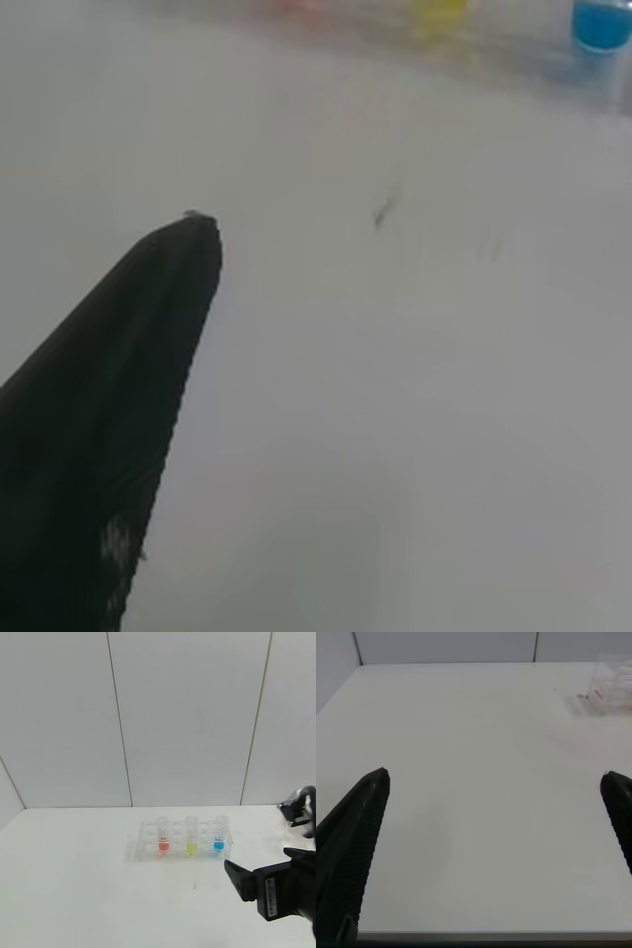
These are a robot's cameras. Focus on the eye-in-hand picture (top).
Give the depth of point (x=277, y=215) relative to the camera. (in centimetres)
35.9
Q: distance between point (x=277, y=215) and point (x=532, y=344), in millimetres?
125
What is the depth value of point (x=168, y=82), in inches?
15.5
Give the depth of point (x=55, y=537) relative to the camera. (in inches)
3.1
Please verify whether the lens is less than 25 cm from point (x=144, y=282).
yes
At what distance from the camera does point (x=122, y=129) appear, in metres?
0.389
